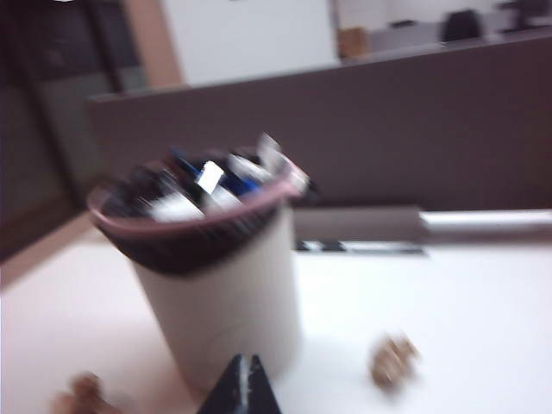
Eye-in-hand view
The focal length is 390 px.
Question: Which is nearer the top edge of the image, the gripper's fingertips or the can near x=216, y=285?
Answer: The can near x=216, y=285 is nearer the top of the image than the gripper's fingertips.

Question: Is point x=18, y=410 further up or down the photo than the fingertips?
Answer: Point x=18, y=410 is further down in the photo.

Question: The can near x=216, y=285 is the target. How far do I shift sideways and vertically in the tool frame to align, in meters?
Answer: It's 0.066 m left and 0.216 m down in the gripper's frame.

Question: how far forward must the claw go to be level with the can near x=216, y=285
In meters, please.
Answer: 0.255 m in the pointing direction.

